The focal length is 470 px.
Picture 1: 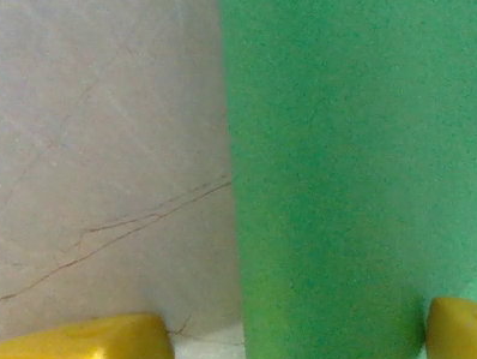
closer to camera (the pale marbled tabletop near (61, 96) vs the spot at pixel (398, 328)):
the pale marbled tabletop near (61, 96)
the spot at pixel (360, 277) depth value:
9 centimetres
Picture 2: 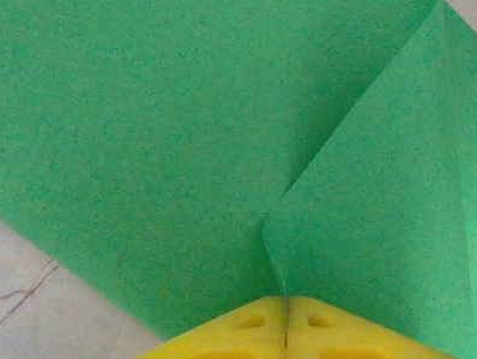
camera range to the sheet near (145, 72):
9 centimetres
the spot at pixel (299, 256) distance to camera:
10 centimetres
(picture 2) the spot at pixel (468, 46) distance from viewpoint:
10 centimetres
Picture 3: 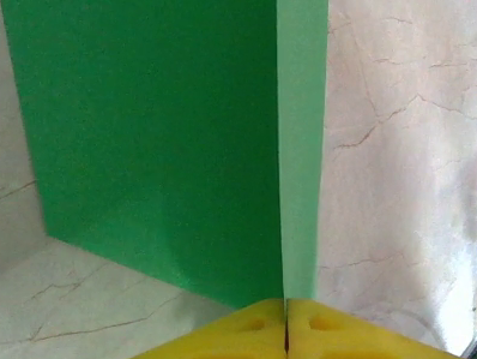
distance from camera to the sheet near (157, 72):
8 centimetres
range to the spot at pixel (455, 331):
37 centimetres
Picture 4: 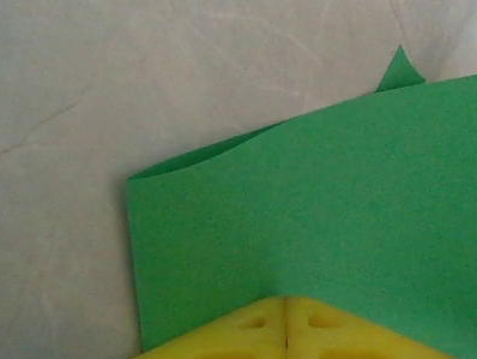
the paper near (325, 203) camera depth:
9 centimetres
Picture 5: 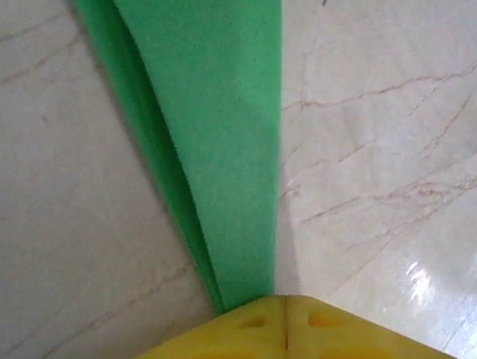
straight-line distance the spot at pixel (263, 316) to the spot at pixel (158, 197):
3 centimetres
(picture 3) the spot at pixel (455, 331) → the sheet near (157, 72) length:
37 centimetres
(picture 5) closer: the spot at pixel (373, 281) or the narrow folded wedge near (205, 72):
the narrow folded wedge near (205, 72)
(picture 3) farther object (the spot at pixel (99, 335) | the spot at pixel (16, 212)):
the spot at pixel (99, 335)
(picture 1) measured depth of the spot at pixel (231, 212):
8 centimetres
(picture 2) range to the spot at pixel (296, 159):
10 centimetres
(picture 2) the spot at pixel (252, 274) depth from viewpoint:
10 centimetres
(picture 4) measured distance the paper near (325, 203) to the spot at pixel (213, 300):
3 centimetres
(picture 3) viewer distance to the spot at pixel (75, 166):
10 centimetres
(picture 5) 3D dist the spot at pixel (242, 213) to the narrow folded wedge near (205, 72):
3 centimetres
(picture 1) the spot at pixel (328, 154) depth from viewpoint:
8 centimetres
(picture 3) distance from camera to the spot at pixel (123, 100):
8 centimetres
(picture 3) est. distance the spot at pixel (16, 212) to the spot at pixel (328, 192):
12 centimetres
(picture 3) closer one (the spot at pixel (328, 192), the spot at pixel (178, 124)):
the spot at pixel (178, 124)
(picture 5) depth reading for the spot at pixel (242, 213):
9 centimetres
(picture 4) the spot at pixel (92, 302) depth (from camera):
7 centimetres
